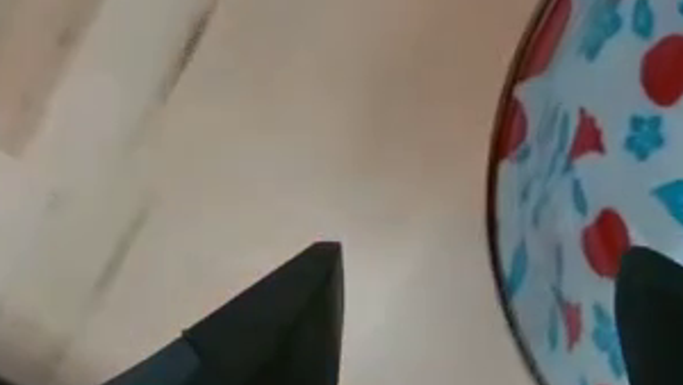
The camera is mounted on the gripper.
Q1. What's the distance from my viewpoint to pixel (438, 381)? I need it in cm. Number only.
A1. 17.5

Q2. What's the depth to pixel (326, 317)? I need it in cm. Number only.
A2. 9.2

Q3. If you stretched a string from pixel (328, 96) straight to pixel (326, 317), how long would it be? I need it in cm. Number only.
A3. 7.6

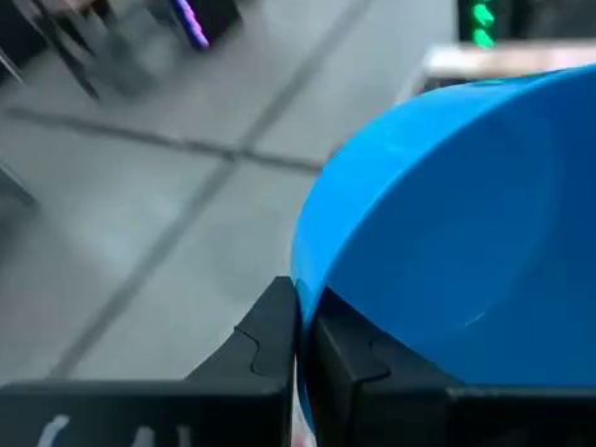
Q4. What's the distance from my viewpoint to pixel (159, 248)? I need it in cm. Number only.
A4. 197.7

Q5. What's the depth to pixel (24, 197)? I need it in cm. Number only.
A5. 256.7

Q6. If you stretched a string from pixel (24, 197) straight to pixel (568, 263), how long would it be? I need it in cm. Number only.
A6. 308.2

